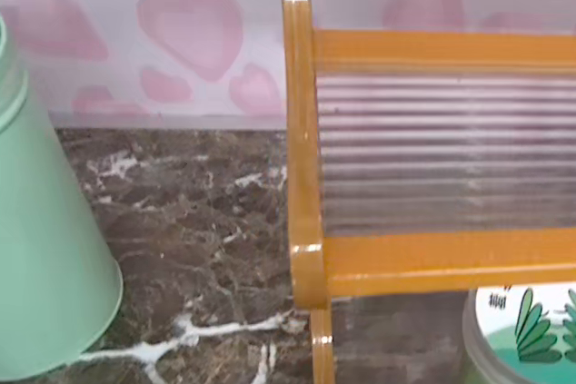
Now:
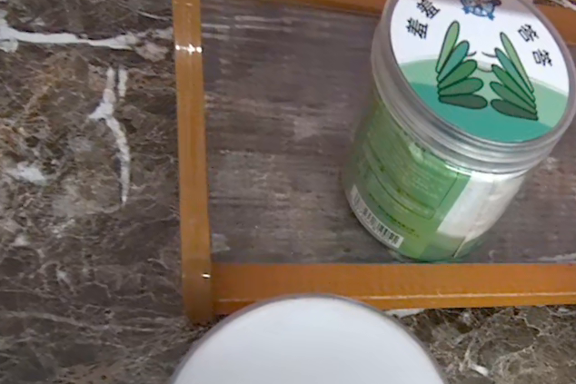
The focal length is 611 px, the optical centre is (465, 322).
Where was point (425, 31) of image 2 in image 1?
[504, 302]
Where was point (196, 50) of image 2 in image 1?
[328, 339]
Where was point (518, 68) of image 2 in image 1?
out of view
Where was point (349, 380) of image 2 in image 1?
out of view
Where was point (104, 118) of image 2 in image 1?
out of view
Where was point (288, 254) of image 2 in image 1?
out of view
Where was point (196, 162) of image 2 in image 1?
out of view
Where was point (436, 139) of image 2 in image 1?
out of view
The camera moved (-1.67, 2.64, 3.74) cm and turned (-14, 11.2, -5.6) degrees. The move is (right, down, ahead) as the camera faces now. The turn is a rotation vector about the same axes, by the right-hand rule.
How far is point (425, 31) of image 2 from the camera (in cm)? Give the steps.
Same point in image 1: (504, 302)
Lens distortion: small, but non-square pixels can throw off triangulation
Depth by eye ≈ 23.0 cm
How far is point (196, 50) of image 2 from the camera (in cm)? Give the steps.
Same point in image 1: (328, 339)
Lens distortion: small, but non-square pixels can throw off triangulation
Depth by eye ≈ 25.2 cm
